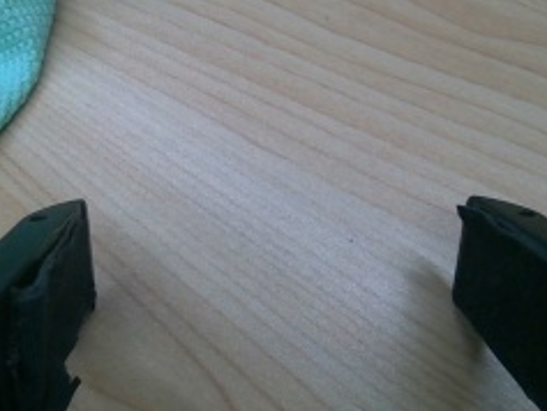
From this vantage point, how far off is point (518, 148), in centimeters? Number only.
12.7
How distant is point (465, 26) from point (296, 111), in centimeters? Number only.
5.8
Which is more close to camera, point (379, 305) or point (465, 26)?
point (379, 305)
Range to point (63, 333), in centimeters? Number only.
7.2
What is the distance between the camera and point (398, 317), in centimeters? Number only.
10.6
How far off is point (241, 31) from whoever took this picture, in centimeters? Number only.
14.0
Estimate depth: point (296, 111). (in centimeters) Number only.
12.8
